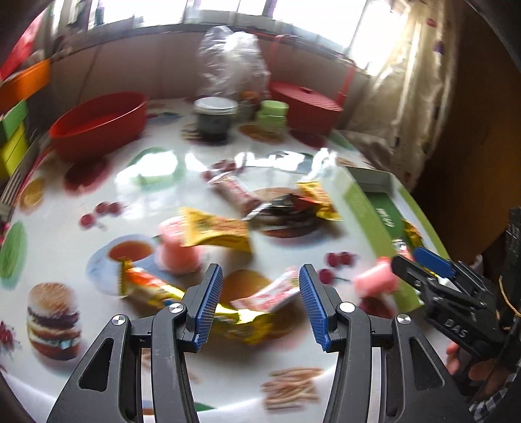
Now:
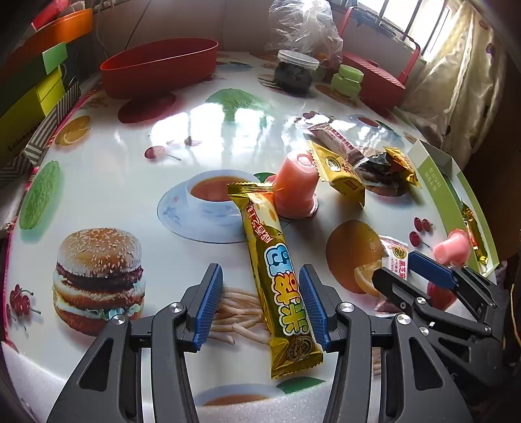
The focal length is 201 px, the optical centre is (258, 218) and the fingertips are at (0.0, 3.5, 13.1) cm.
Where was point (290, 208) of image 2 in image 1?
[175, 266]
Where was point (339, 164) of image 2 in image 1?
[210, 225]
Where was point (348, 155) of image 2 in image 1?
[244, 204]
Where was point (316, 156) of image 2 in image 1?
[186, 221]
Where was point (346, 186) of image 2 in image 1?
[224, 241]
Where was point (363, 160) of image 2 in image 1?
[263, 206]
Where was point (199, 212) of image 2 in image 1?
[113, 271]
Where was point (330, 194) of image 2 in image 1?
[216, 248]
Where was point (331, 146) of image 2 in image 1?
[229, 197]
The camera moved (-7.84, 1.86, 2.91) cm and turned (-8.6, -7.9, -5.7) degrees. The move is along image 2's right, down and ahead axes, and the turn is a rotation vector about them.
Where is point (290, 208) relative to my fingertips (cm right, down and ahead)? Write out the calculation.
Same point in image 1: (175, 266)
Lens distortion: too large to triangulate
Depth by eye ≈ 15.2 cm
Right of the camera = (x - centre x) * depth / focal length = (290 - 258) * 15.2 / 201 = 2.4 cm
Down from the camera = (y - centre y) * depth / focal length = (208 - 218) * 15.2 / 201 = -0.8 cm
Offset = (right, down, depth) - fingertips = (2.4, -0.8, 15.2) - (0.0, 3.5, 13.1) = (2.4, -4.3, 2.1) cm
Would closing now pinch that exact spot? no
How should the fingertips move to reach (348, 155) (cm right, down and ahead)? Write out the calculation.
Same point in image 1: (244, 204)
Lens distortion: too large to triangulate
Depth by eye ≈ 19.0 cm
Right of the camera ≈ 9.5 cm
Down from the camera ≈ -6.7 cm
Offset = (right, down, depth) - fingertips = (9.5, -6.7, 19.0) - (0.0, 3.5, 13.1) = (9.5, -10.2, 5.9) cm
Would closing now pinch that exact spot? no
